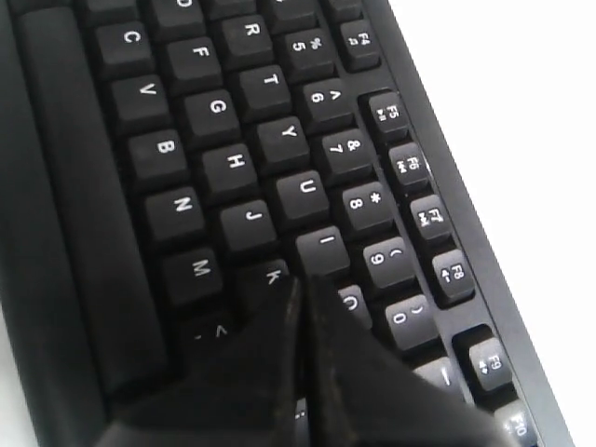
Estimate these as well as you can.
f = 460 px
Is the arm lined up on the keyboard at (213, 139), give or take 3.1 centimetres? (Y/N)
Answer: N
